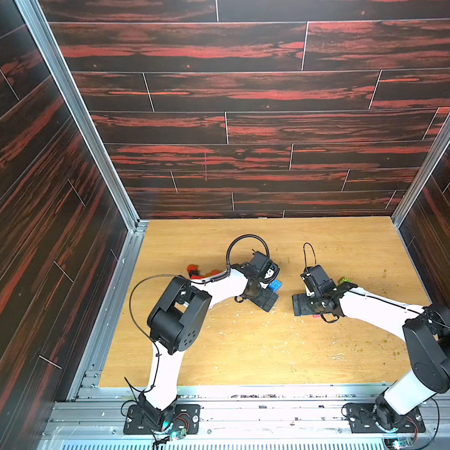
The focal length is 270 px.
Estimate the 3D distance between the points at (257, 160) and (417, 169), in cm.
61.6
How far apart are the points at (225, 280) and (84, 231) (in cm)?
57.2
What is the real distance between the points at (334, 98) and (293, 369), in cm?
83.3
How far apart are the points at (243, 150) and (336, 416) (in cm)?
87.9
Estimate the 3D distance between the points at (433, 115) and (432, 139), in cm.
9.6
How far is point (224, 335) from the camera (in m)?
0.908
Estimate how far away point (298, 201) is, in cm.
118.9
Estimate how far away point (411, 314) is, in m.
0.504
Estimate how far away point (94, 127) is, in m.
0.912
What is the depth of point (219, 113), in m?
0.870
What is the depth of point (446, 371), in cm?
45.4
